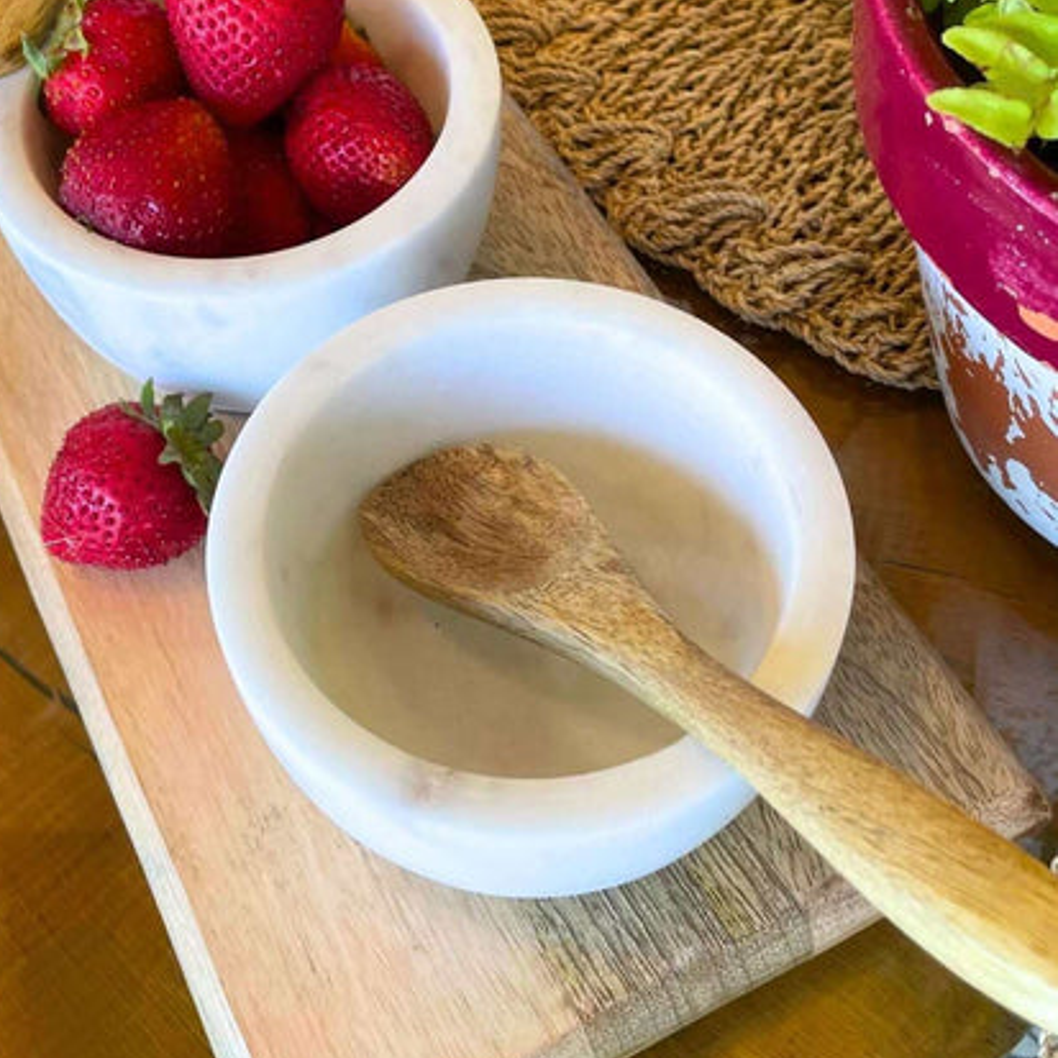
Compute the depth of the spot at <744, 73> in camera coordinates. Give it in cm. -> 55.8
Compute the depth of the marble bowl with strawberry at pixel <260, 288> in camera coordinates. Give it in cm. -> 46.8
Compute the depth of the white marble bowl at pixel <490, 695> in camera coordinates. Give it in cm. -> 46.8
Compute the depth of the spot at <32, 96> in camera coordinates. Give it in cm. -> 50.4
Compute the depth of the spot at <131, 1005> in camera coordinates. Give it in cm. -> 45.8
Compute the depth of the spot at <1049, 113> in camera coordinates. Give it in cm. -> 39.4
